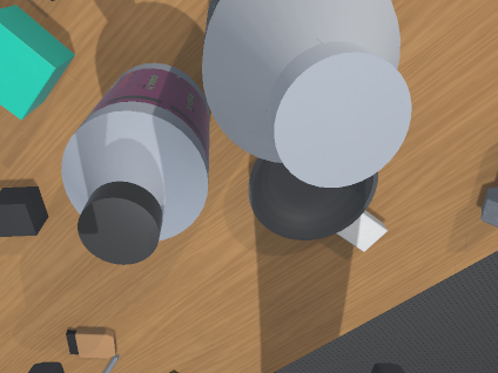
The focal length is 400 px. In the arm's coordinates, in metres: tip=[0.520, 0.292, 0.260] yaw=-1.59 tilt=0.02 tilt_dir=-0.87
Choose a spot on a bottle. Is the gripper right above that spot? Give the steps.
Bottle: at (139, 163)
Going straight down, the gripper lands at: (216, 137)
Gap right in the picture ≈ -0.031 m
Gap up in the picture ≈ 0.030 m, ignoring height (the point only appears below the landing spot because of the viewpoint)
Picture right, in the arm's axes = (cos(yaw), sin(yaw)) = (cos(-1.59), sin(-1.59)) = (-0.019, -1.000)
Picture up, in the arm's axes = (-sin(yaw), cos(yaw)) = (1.000, -0.019)
Move = gap right × picture right + gap up × picture up = -0.031 × (-0.019, -1.000) + 0.030 × (1.000, -0.019) = (0.031, 0.030) m
New position = tip + move = (0.520, 0.292) + (0.031, 0.030) = (0.551, 0.322) m
Length of the move = √(0.031² + 0.030²) = 0.043 m
Lined up (within 0.02 m)? 0.043 ≥ 0.02, so no
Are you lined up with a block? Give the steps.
Block: at (364, 231)
Going straight down, the gripper lands at: (216, 137)
Gap right in the picture ≈ 0.110 m
Gap up in the picture ≈ -0.067 m
Picture right, in the arm's axes = (cos(yaw), sin(yaw)) = (cos(-1.59), sin(-1.59)) = (-0.019, -1.000)
Picture up, in the arm's axes = (-sin(yaw), cos(yaw)) = (1.000, -0.019)
Move = gap right × picture right + gap up × picture up = 0.110 × (-0.019, -1.000) + (-0.067) × (1.000, -0.019) = (-0.069, -0.109) m
New position = tip + move = (0.520, 0.292) + (-0.069, -0.109) = (0.451, 0.183) m
Length of the move = √((-0.069)² + (-0.109)²) = 0.129 m
Lined up (within 0.02 m)? 0.129 ≥ 0.02, so no
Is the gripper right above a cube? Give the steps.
Cube: at (14, 60)
Going straight down, the gripper lands at: (216, 137)
Gap right in the picture ≈ -0.102 m
Gap up in the picture ≈ 0.052 m
Picture right, in the arm's axes = (cos(yaw), sin(yaw)) = (cos(-1.59), sin(-1.59)) = (-0.019, -1.000)
Picture up, in the arm's axes = (-sin(yaw), cos(yaw)) = (1.000, -0.019)
Move = gap right × picture right + gap up × picture up = -0.102 × (-0.019, -1.000) + 0.052 × (1.000, -0.019) = (0.054, 0.101) m
New position = tip + move = (0.520, 0.292) + (0.054, 0.101) = (0.574, 0.393) m
Length of the move = √(0.054² + 0.101²) = 0.115 m
Lined up (within 0.02 m)? 0.115 ≥ 0.02, so no
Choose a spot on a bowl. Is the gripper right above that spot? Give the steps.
Bowl: at (304, 202)
Going straight down, the gripper lands at: (216, 137)
Gap right in the picture ≈ 0.065 m
Gap up in the picture ≈ -0.047 m
Picture right, in the arm's axes = (cos(yaw), sin(yaw)) = (cos(-1.59), sin(-1.59)) = (-0.019, -1.000)
Picture up, in the arm's axes = (-sin(yaw), cos(yaw)) = (1.000, -0.019)
Move = gap right × picture right + gap up × picture up = 0.065 × (-0.019, -1.000) + (-0.047) × (1.000, -0.019) = (-0.048, -0.064) m
New position = tip + move = (0.520, 0.292) + (-0.048, -0.064) = (0.472, 0.228) m
Length of the move = √((-0.048)² + (-0.064)²) = 0.080 m
Lined up (within 0.02 m)? 0.080 ≥ 0.02, so no
